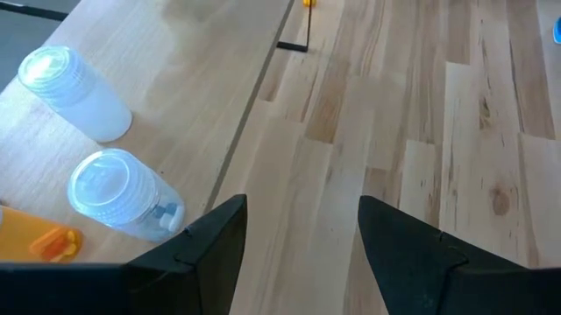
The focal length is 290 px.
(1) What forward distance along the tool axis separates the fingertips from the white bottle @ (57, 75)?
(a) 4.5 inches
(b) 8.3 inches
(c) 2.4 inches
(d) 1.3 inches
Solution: (c)
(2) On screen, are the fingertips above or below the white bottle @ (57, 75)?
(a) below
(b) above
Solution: (a)
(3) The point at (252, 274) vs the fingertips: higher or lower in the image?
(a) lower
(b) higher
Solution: (a)
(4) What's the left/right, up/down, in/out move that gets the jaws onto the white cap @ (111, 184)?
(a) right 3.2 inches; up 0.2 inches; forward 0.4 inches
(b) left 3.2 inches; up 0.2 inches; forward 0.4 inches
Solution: (b)
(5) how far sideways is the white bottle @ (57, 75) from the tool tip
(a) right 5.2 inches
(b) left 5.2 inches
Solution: (b)
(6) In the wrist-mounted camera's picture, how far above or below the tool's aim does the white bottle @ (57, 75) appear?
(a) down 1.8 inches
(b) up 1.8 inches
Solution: (b)
